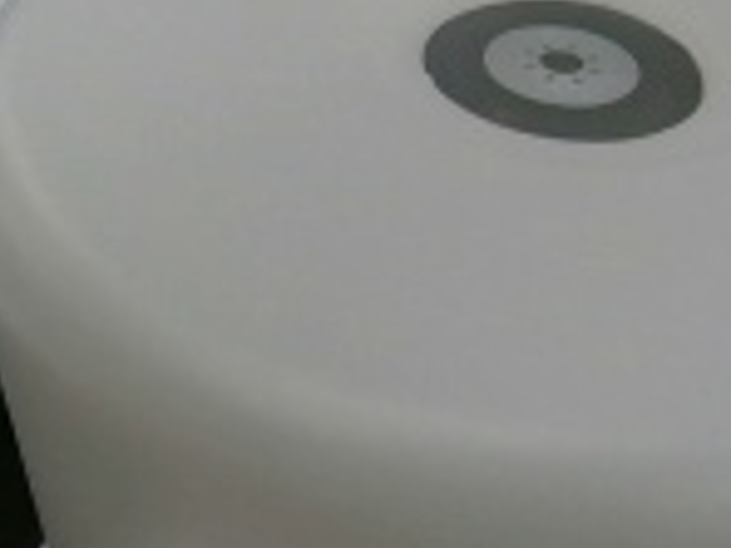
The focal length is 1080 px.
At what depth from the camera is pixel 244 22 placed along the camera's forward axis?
0.249 feet

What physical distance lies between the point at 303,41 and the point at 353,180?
15 millimetres

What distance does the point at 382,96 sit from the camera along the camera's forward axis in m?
0.069

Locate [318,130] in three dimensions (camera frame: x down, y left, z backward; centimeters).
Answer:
(-0.9, 0.3, -6.7)

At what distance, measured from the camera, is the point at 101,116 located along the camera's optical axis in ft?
0.222

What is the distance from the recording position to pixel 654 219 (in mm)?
61

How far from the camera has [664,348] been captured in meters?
0.054

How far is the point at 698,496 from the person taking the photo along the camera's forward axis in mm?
49

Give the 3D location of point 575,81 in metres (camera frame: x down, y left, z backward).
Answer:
(-0.013, -0.014, -0.071)

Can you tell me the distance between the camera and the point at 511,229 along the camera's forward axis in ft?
0.198

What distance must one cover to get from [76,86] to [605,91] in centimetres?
3.4

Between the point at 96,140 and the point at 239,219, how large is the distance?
0.038ft

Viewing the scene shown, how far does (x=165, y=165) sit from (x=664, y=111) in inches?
1.24

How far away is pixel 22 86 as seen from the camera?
0.070 meters

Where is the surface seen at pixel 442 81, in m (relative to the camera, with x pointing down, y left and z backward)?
(-0.013, -0.005, -0.071)

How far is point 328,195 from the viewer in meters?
0.062
